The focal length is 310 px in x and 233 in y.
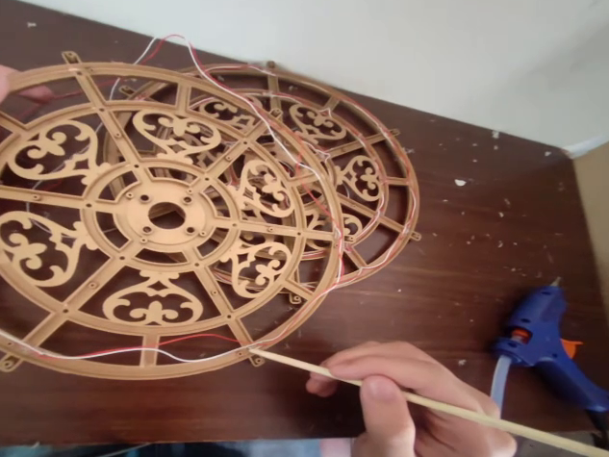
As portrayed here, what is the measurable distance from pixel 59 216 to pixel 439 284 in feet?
1.01

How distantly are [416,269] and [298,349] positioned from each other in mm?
143

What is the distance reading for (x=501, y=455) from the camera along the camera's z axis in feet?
0.45

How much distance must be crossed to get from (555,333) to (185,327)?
12.22 inches

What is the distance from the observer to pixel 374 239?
0.968 ft

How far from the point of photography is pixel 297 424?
23.9 cm

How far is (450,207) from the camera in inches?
13.57

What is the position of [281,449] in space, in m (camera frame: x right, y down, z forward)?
(-0.021, 0.322, 0.290)

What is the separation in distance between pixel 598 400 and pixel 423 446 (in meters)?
0.23

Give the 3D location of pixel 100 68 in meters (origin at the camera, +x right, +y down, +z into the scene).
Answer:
(-0.132, -0.132, 0.205)

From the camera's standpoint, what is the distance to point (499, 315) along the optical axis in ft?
1.01

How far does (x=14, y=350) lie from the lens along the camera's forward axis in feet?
0.40

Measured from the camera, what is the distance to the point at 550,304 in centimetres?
31.4

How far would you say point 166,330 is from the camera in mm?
162

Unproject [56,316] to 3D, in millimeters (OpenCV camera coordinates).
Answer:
(-135, 62, 137)

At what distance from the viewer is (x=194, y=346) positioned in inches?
7.16
